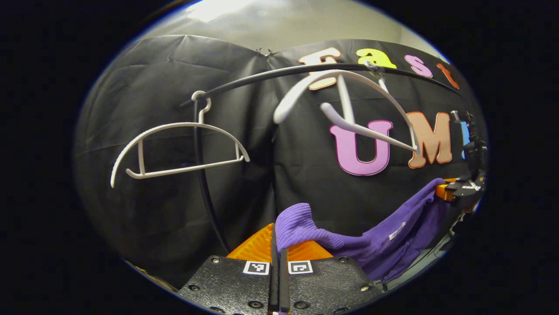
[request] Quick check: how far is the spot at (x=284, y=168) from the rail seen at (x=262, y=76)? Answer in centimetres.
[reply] Close to 59.7 centimetres.
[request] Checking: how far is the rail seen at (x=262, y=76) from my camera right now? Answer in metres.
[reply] 0.203 metres or so.
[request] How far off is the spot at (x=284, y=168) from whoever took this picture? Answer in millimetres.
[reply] 755 millimetres or so.
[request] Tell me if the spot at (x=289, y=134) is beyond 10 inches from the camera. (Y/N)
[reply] Y.
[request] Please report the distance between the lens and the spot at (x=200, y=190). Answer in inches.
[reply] It's about 17.0 inches away.
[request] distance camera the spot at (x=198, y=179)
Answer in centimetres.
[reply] Depth: 26.5 centimetres.
